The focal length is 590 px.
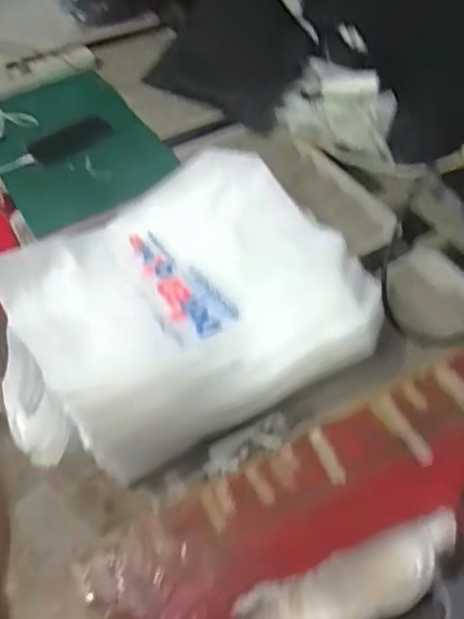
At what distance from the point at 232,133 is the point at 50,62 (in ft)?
1.524

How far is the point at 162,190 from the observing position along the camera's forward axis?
0.828 metres

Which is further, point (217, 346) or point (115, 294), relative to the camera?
point (115, 294)

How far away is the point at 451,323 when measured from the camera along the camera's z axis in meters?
0.823

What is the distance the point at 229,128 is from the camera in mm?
1144

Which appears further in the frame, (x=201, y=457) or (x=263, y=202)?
(x=263, y=202)

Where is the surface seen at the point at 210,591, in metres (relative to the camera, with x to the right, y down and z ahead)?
(-0.017, 0.223, 0.469)

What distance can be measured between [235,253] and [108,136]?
0.481m

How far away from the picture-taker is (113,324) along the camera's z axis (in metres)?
0.772

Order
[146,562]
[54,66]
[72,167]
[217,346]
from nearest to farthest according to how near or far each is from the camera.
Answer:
[146,562]
[217,346]
[72,167]
[54,66]

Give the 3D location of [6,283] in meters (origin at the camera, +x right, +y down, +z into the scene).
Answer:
(-0.289, -0.033, 0.749)

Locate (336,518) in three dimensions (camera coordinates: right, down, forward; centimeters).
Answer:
(8.9, 17.8, 50.4)

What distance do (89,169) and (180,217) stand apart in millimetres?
360

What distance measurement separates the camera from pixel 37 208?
1.217 meters

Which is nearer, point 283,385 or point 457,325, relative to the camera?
point 283,385

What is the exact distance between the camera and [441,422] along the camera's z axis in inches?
22.53

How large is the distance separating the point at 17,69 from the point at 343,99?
71.8 cm

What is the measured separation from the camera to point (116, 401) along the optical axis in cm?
64.5

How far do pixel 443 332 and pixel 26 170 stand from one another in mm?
795

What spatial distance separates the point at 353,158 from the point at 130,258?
0.474m

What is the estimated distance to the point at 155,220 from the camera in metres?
0.826

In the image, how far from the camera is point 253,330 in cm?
72.6

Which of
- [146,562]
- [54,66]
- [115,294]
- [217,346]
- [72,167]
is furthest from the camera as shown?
[54,66]
